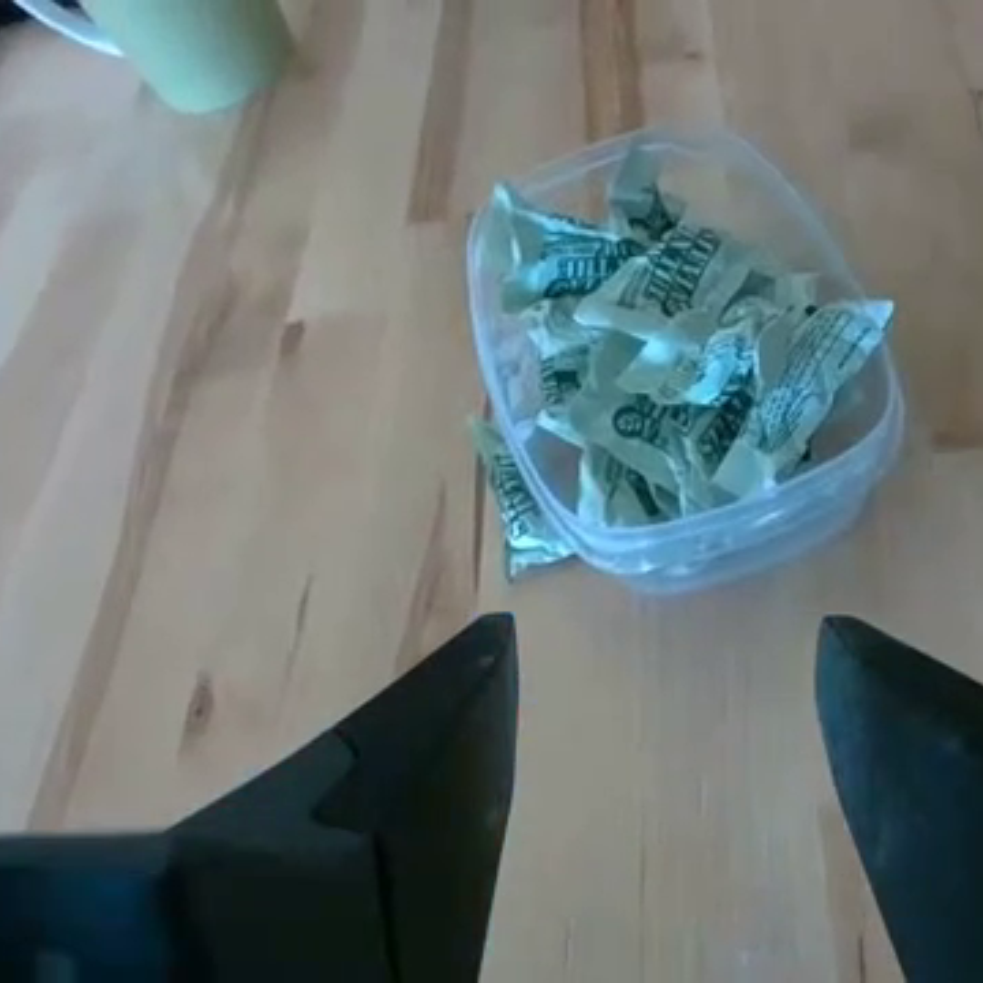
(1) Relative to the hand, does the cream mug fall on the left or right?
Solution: left
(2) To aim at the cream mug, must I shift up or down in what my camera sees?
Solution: Up, in the image.
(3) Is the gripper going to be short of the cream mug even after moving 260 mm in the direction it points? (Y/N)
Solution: Y
